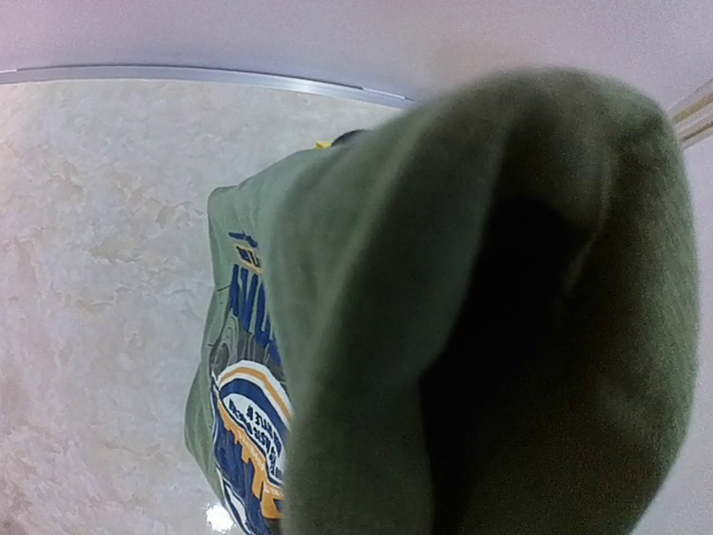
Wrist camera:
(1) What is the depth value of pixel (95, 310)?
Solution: Around 28.6 cm
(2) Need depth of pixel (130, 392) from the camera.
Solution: Around 28.0 cm
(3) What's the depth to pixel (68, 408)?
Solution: Around 26.9 cm
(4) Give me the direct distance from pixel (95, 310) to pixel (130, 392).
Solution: Around 8.1 cm
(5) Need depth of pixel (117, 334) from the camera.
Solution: Around 28.6 cm
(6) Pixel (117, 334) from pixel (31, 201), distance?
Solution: Around 18.2 cm
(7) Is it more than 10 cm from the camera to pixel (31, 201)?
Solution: Yep
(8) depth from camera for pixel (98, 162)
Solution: Around 30.5 cm
